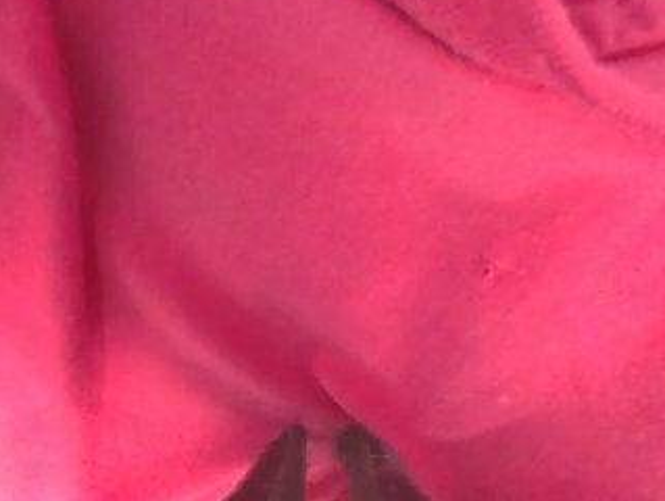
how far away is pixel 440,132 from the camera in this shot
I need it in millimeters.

100

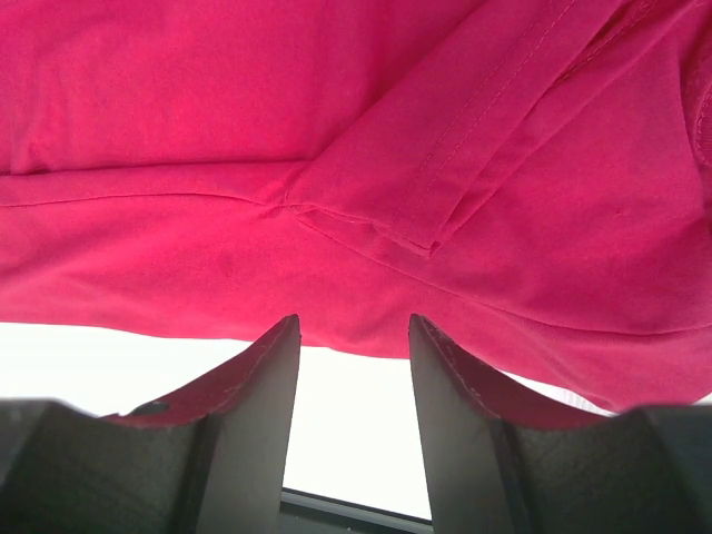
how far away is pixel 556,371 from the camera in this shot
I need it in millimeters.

211

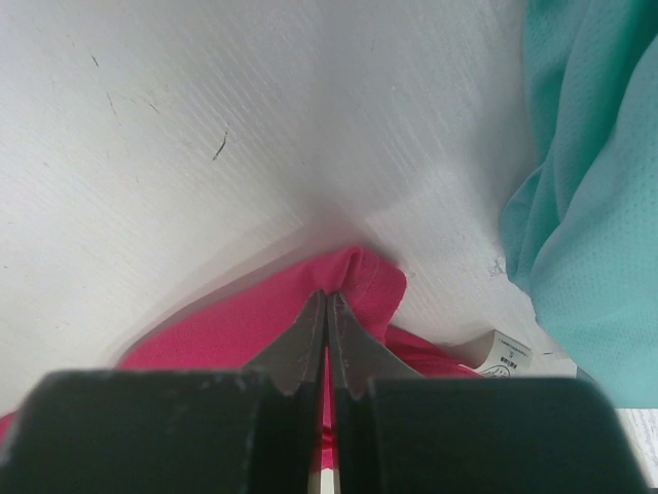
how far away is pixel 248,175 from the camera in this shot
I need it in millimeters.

149

